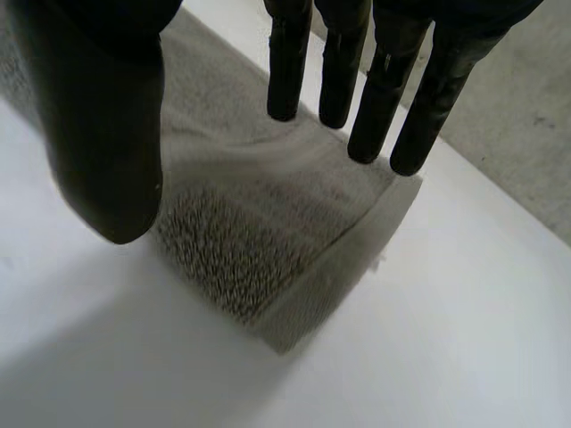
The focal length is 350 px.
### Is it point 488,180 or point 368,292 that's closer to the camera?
Point 368,292, it seems.

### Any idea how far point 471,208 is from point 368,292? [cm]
Just about 28.1 cm.

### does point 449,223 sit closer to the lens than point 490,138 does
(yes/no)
yes

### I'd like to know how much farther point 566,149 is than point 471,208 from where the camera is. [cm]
Around 8.2 cm deeper.

